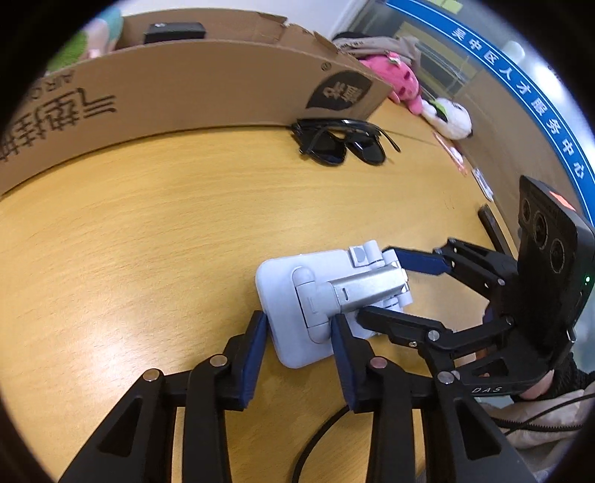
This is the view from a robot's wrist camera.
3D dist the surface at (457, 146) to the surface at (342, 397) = 83 centimeters
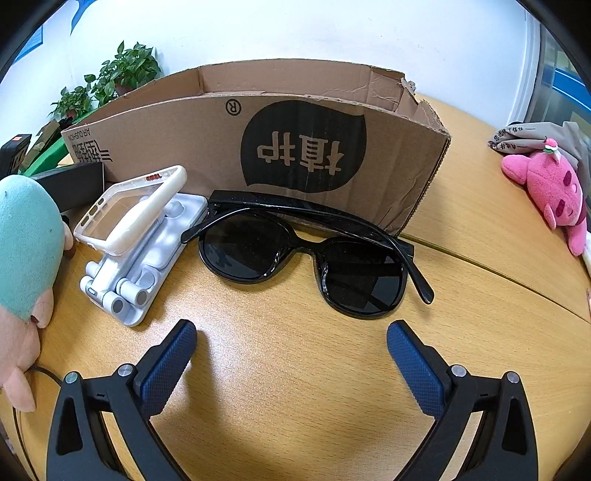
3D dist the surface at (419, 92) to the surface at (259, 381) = 94 centimeters
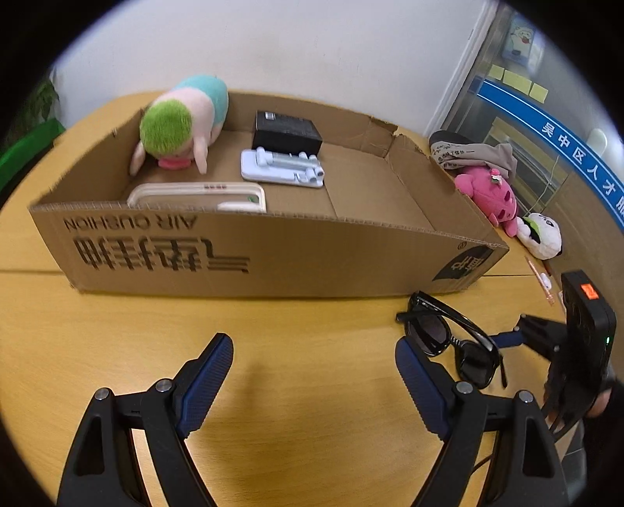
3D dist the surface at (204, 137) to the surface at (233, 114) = 16 centimeters
